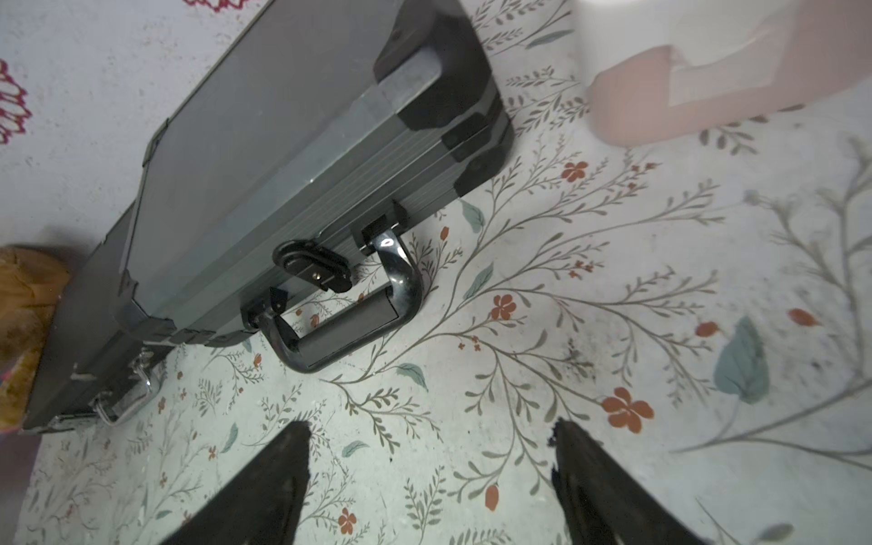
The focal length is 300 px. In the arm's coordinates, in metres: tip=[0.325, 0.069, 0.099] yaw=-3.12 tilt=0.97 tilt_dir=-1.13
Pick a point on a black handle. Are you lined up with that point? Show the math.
Black handle: at (377, 314)
Going straight down, the gripper lands at: (517, 424)
Gap right in the picture ≈ -0.084 m
Gap up in the picture ≈ 0.062 m
Picture right, in the arm's axes = (cos(yaw), sin(yaw)) = (cos(-3.12), sin(-3.12)) = (-1.000, -0.022)
Picture up, in the arm's axes = (-sin(yaw), cos(yaw)) = (0.022, -1.000)
Move = gap right × picture right + gap up × picture up = -0.084 × (-1.000, -0.022) + 0.062 × (0.022, -1.000) = (0.085, -0.060) m
New position = tip + move = (0.325, 0.069) + (0.085, -0.060) = (0.410, 0.009) m
Distance to move = √(0.085² + (-0.060)²) = 0.104 m
Lined up (within 0.02 m)? 0.104 ≥ 0.02, so no
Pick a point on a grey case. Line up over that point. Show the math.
Grey case: at (343, 123)
Going straight down, the gripper lands at: (517, 424)
Gap right in the picture ≈ -0.045 m
Gap up in the picture ≈ 0.132 m
Picture right, in the arm's axes = (cos(yaw), sin(yaw)) = (cos(-3.12), sin(-3.12)) = (-1.000, -0.022)
Picture up, in the arm's axes = (-sin(yaw), cos(yaw)) = (0.022, -1.000)
Move = gap right × picture right + gap up × picture up = -0.045 × (-1.000, -0.022) + 0.132 × (0.022, -1.000) = (0.048, -0.131) m
New position = tip + move = (0.325, 0.069) + (0.048, -0.131) = (0.373, -0.062) m
Distance to move = √(0.048² + (-0.131)²) = 0.140 m
Lined up before moving (within 0.02 m)? 0.140 ≥ 0.02, so no
